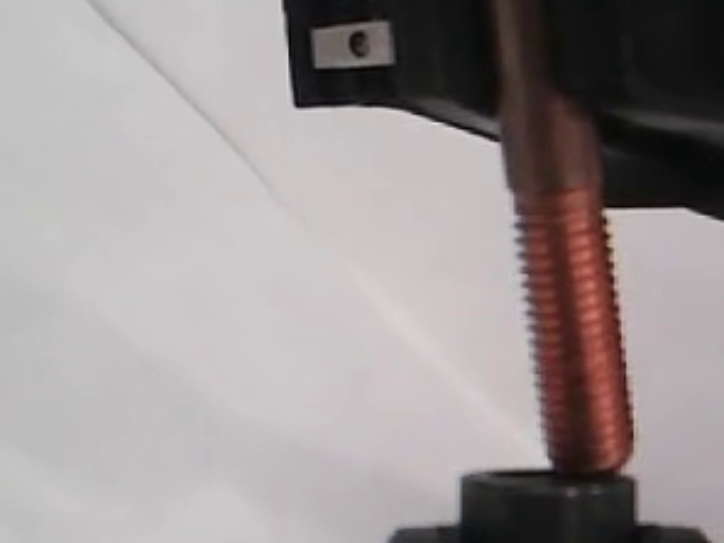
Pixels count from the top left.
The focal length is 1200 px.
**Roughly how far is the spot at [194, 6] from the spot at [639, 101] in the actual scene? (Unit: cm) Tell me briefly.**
Somewhere around 65.2 centimetres.

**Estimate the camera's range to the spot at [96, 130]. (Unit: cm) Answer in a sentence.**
It's about 68.1 centimetres away.

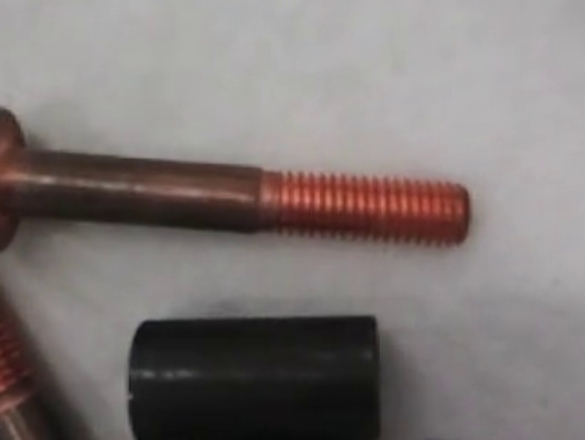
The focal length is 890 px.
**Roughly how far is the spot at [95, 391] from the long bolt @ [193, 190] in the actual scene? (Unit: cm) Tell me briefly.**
Somewhere around 3.8 centimetres.

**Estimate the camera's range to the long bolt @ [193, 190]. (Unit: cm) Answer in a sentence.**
It's about 12.7 centimetres away.

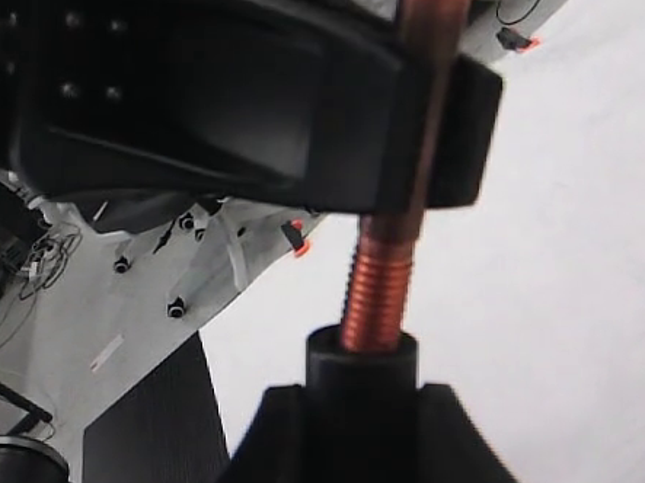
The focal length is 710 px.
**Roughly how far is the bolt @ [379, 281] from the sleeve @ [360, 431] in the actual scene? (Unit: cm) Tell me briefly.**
Somewhere around 2.2 centimetres.

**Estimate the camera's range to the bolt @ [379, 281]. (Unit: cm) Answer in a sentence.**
It's about 10.4 centimetres away.

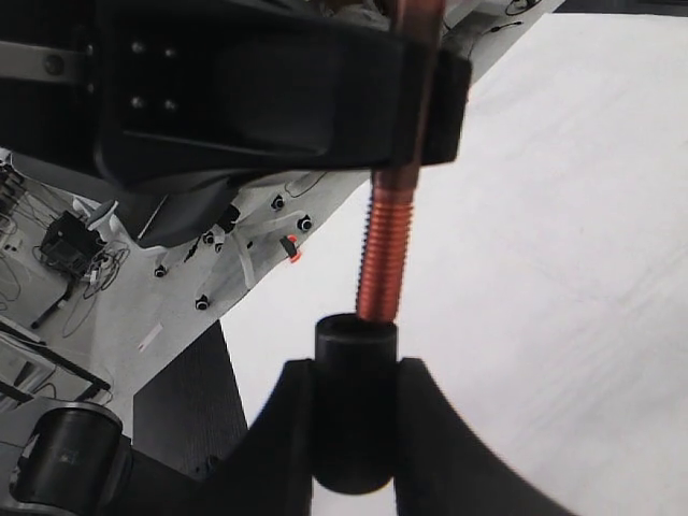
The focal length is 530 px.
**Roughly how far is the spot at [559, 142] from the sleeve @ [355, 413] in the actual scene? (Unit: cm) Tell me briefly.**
Somewhere around 47.1 centimetres.

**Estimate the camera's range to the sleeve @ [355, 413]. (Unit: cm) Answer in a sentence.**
It's about 10.4 centimetres away.

